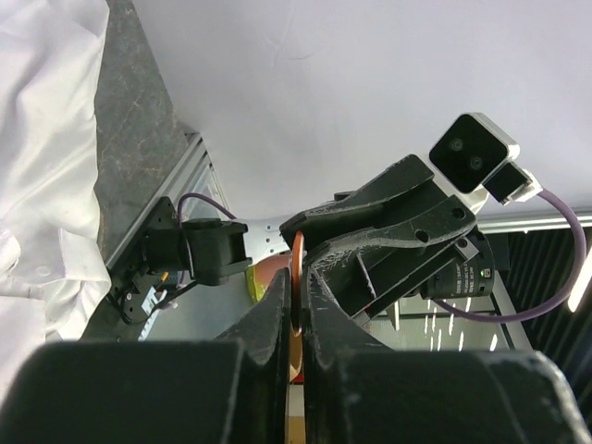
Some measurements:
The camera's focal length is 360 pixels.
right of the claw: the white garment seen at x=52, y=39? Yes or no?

No

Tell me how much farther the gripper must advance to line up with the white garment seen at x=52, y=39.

300 millimeters

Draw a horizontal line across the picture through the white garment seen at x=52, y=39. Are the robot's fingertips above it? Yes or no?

No

